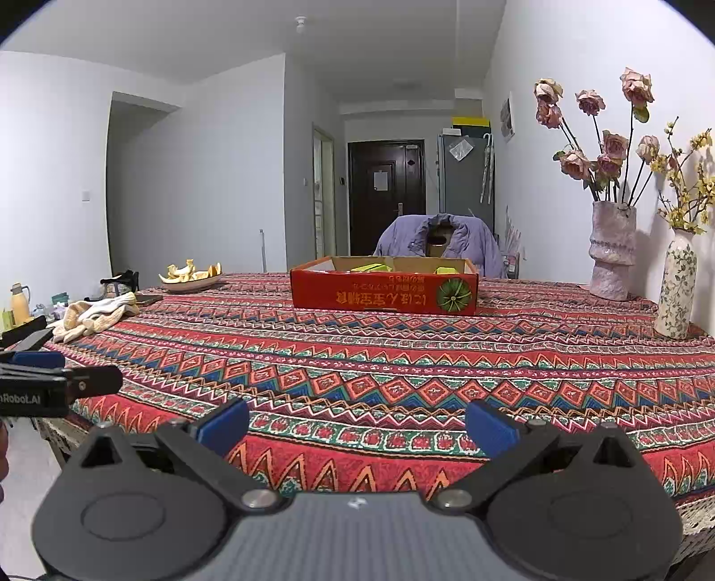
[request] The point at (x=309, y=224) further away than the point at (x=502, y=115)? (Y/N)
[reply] Y.
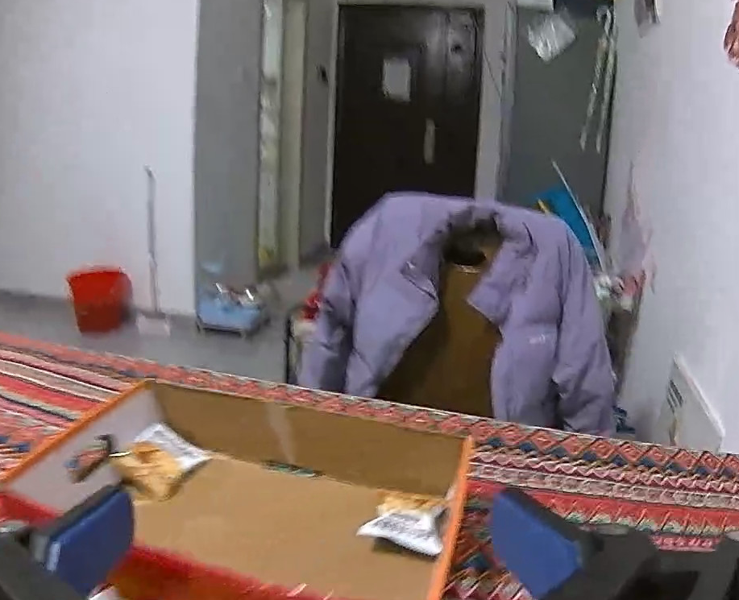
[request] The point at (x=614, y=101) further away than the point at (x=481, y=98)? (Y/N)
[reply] N.
